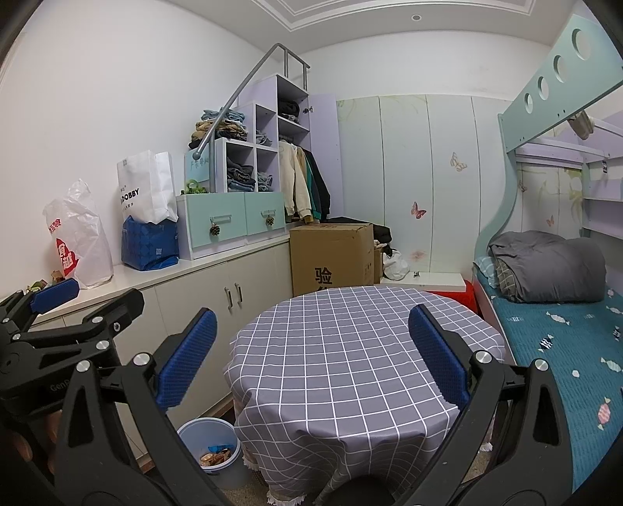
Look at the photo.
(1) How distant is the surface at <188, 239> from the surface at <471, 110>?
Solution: 83.3in.
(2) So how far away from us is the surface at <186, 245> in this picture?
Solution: 38.2in.
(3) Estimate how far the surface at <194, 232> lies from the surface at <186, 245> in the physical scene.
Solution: 2.7in.
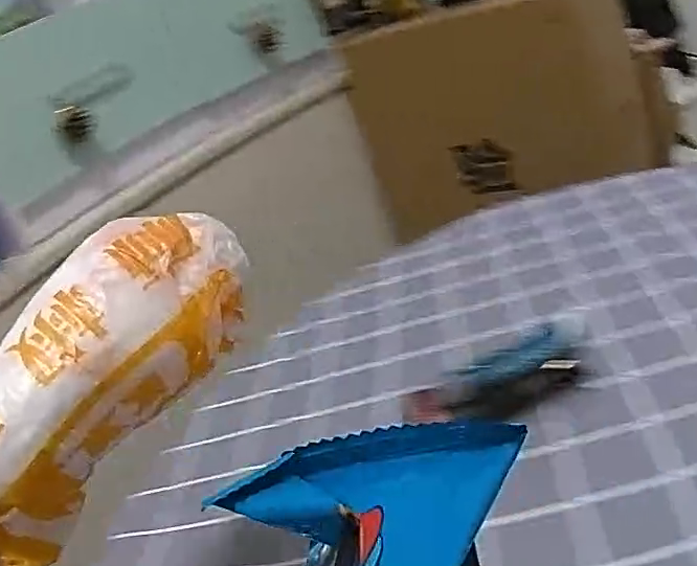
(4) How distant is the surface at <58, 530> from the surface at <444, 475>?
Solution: 4.1in.
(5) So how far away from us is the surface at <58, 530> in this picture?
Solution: 5.8in.
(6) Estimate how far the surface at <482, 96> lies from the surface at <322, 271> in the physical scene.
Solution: 15.8in.
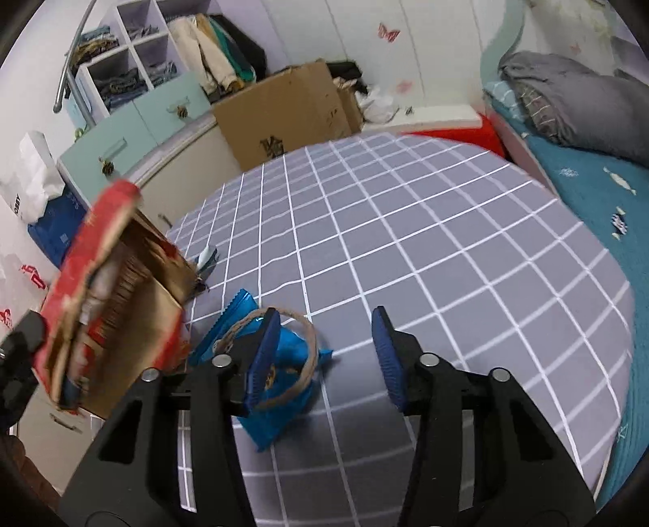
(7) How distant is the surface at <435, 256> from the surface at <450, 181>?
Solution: 3.7in.
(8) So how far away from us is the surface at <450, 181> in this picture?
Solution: 8.2in.
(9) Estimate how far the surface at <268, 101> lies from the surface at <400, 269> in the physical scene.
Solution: 35.1in.
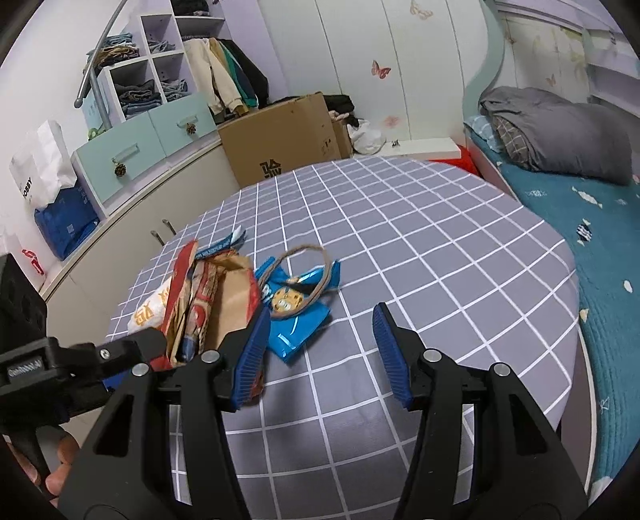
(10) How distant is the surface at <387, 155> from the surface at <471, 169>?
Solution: 19.2in.
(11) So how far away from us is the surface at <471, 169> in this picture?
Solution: 44.1in.
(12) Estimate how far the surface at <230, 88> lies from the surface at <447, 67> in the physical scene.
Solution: 49.5in.
